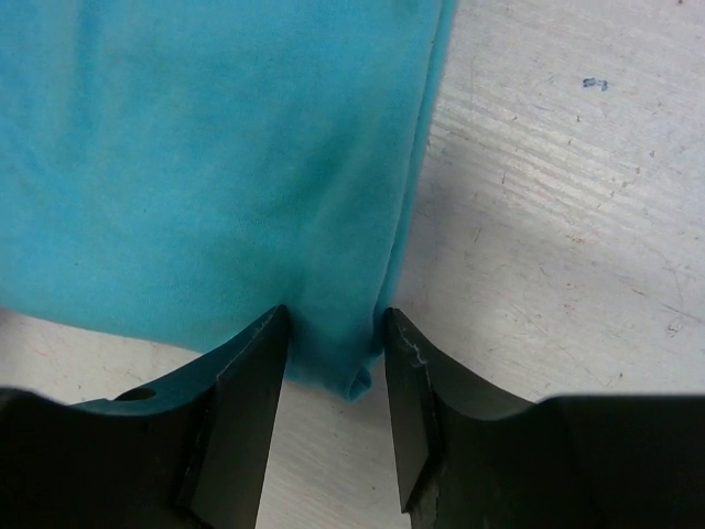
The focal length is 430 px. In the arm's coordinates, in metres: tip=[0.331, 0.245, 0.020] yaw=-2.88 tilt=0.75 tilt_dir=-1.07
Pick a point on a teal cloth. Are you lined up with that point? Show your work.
Teal cloth: pixel (212, 160)
Spot straight below the gripper: (334, 319)
Offset right in the picture ≈ -0.040 m
Offset up in the picture ≈ 0.053 m
Picture right, in the arm's axes = (cos(yaw), sin(yaw)) = (cos(-2.88), sin(-2.88)) = (-0.966, -0.259)
Picture up, in the arm's axes = (-sin(yaw), cos(yaw)) = (0.259, -0.966)
Move = offset right × picture right + offset up × picture up = -0.040 × (-0.966, -0.259) + 0.053 × (0.259, -0.966) = (0.052, -0.041) m
Goal = tip + move = (0.331, 0.245) + (0.052, -0.041) = (0.383, 0.204) m
Length of the move = √(0.052² + (-0.041)²) = 0.066 m
Lined up (within 0.02 m)? 0.066 ≥ 0.02, so no
